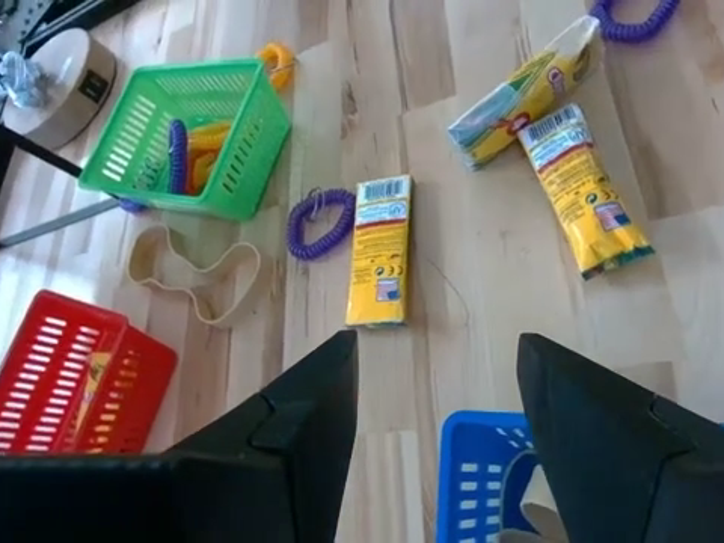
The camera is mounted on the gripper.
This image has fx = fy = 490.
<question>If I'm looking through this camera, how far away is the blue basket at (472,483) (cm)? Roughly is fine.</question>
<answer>20 cm</answer>
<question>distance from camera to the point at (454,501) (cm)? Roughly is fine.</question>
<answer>19 cm</answer>
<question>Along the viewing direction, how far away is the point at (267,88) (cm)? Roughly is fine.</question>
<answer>35 cm</answer>
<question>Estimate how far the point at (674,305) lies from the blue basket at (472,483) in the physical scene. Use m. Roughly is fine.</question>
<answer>0.12 m</answer>
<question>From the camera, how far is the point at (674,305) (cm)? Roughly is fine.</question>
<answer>22 cm</answer>
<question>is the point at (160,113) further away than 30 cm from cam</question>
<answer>yes</answer>
